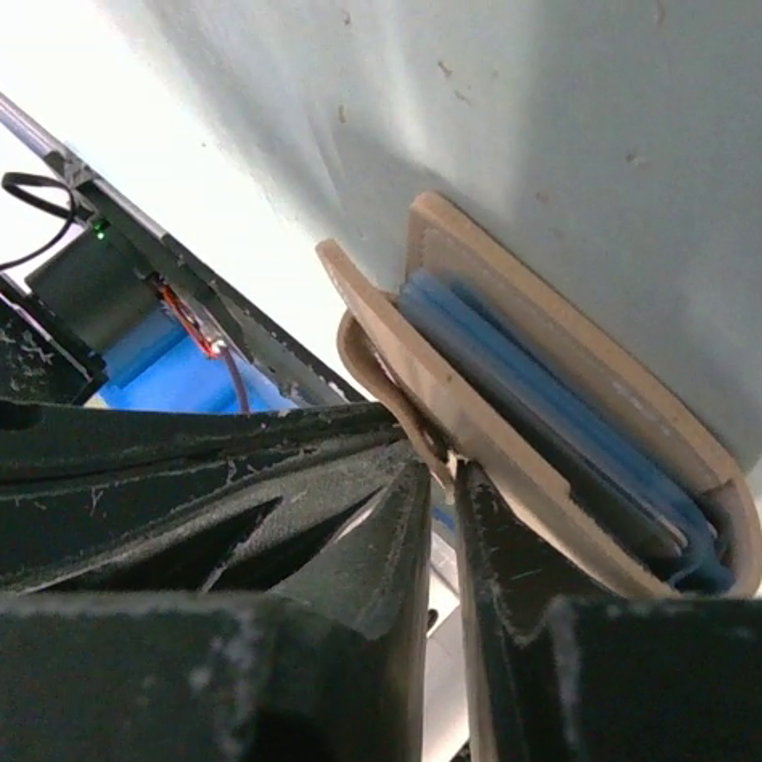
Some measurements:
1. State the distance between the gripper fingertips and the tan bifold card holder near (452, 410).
About 4.2 centimetres from the tan bifold card holder near (452, 410).
